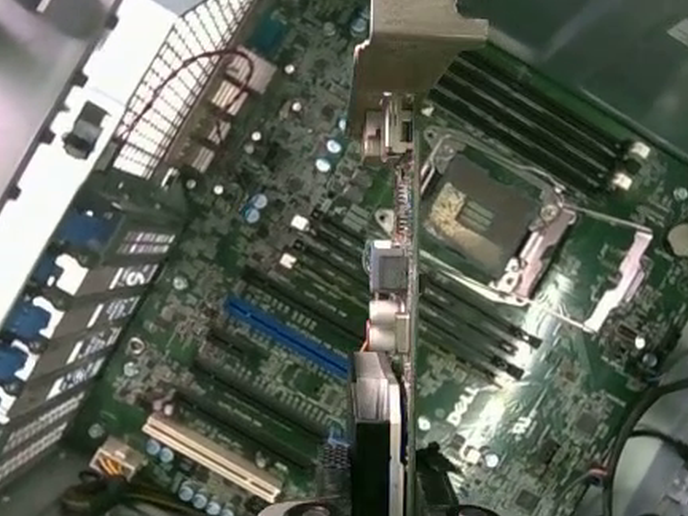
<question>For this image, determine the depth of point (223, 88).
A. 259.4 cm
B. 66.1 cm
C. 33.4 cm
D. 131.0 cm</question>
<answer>C. 33.4 cm</answer>
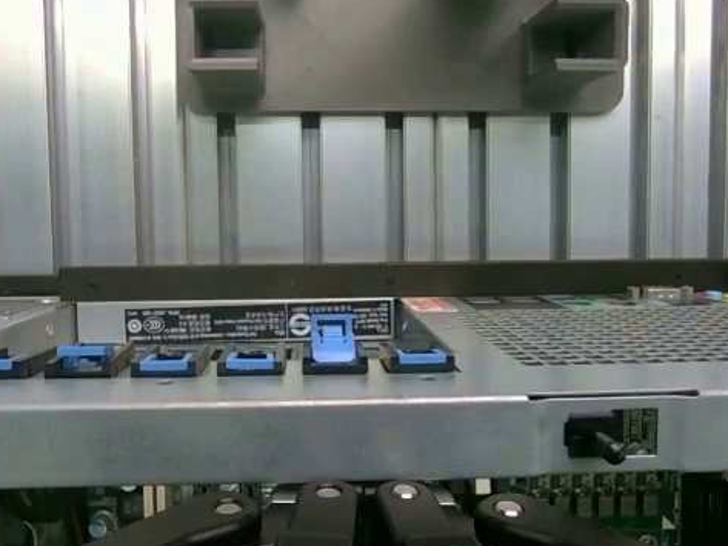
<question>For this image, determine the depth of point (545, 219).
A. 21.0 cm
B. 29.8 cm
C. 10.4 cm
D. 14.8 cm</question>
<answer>B. 29.8 cm</answer>
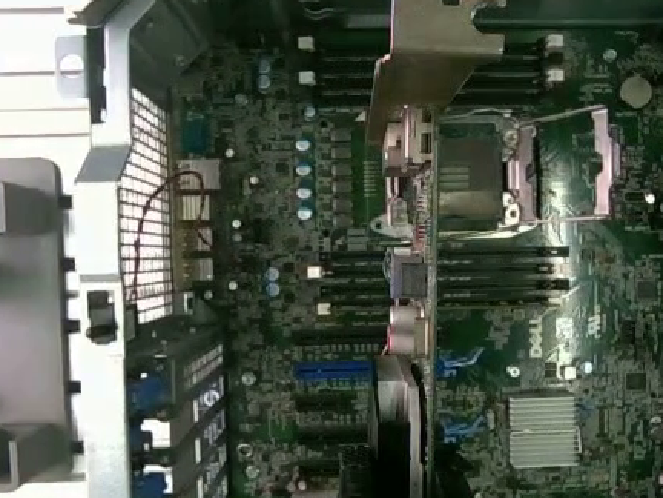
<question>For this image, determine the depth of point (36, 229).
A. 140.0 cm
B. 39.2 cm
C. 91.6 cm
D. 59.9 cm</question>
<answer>B. 39.2 cm</answer>
